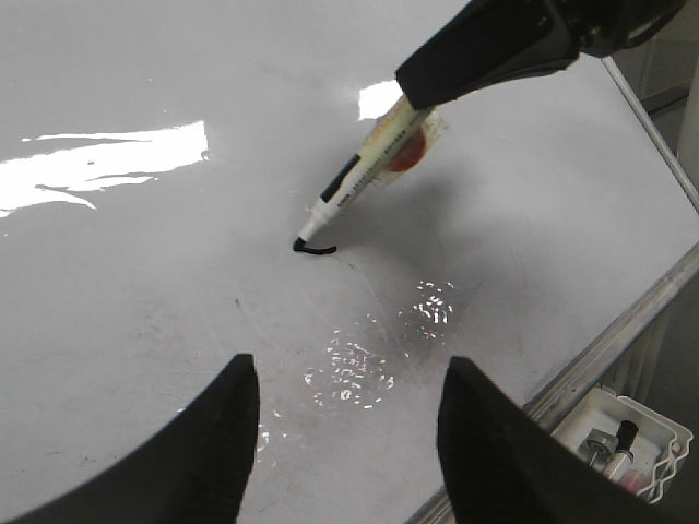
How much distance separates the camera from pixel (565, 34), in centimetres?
22 centimetres.
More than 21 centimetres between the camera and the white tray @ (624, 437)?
Yep.
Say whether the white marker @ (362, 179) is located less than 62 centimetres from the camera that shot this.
Yep.
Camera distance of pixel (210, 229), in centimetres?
24 centimetres.
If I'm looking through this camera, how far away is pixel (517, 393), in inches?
12 inches.
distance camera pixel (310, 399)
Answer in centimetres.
24 centimetres.
